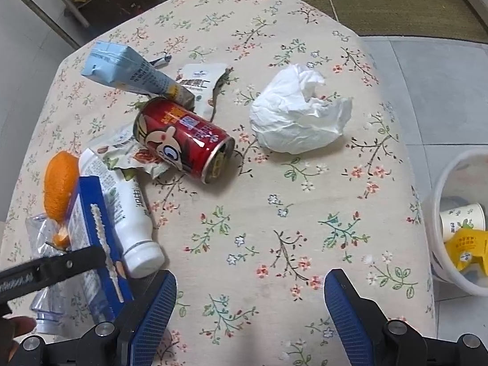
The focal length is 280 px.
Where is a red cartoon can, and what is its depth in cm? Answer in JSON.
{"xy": [183, 138], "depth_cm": 21.6}
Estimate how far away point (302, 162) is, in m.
0.24
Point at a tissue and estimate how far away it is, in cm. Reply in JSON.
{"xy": [290, 120], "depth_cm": 20.4}
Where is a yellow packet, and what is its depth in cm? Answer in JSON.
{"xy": [470, 245], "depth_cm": 30.7}
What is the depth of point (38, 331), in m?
0.24
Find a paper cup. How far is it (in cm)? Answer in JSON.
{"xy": [462, 217], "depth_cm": 34.6}
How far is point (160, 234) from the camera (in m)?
0.26
